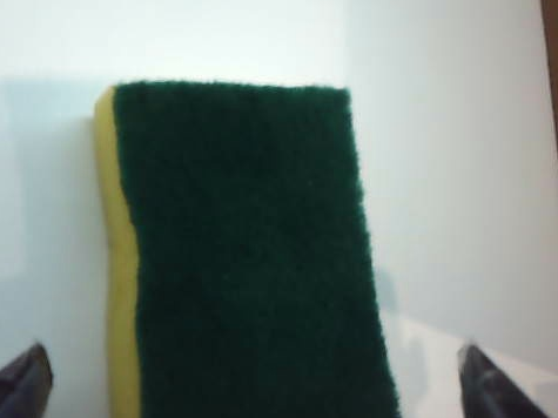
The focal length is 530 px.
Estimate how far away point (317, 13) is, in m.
0.198
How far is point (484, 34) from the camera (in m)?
0.248
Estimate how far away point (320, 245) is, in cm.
14.4
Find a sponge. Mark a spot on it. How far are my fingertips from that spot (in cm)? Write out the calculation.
Where the fingertips would meet: at (253, 365), depth ≈ 9.5 cm
Sponge: at (244, 321), depth ≈ 12.8 cm
Forward = object depth - fingertip depth = 12.8 - 9.5 = 3.3 cm
Right of the fingertips ≈ -0.5 cm
Down from the fingertips ≈ 0.3 cm
Straight-line distance = sqrt(forward^2 + right^2 + down^2) = sqrt(3.3^2 + (-0.5)^2 + 0.3^2) = 3.4 cm
